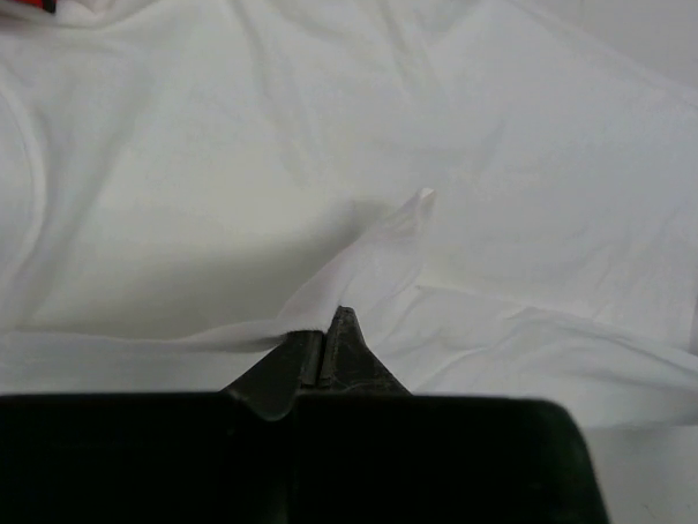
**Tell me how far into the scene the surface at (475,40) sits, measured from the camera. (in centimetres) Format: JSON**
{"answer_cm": 34.4}

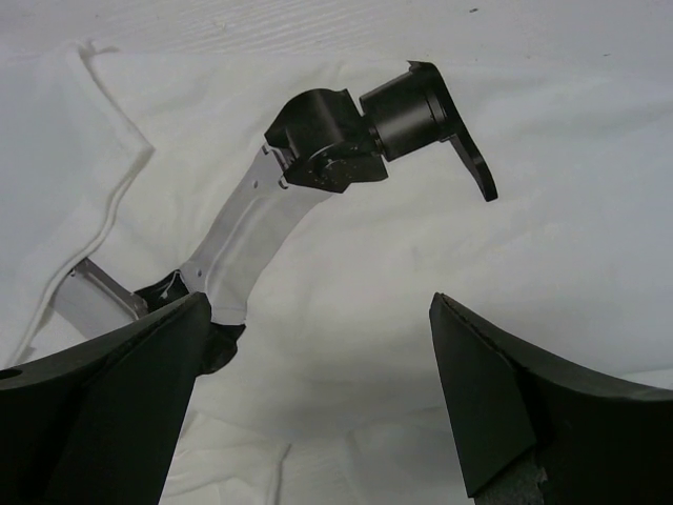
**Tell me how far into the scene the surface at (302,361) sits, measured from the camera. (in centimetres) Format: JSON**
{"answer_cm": 22.9}

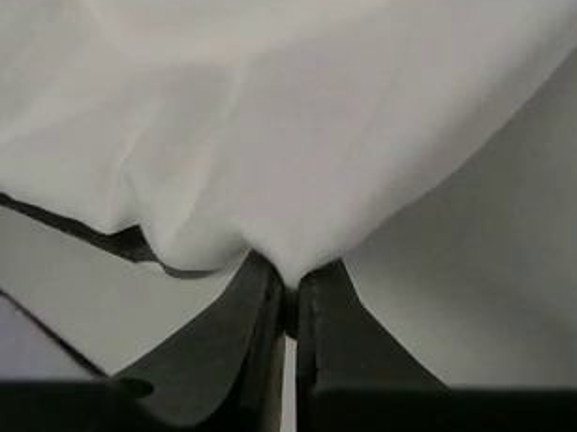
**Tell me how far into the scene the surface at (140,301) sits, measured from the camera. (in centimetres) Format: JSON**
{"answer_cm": 37.5}

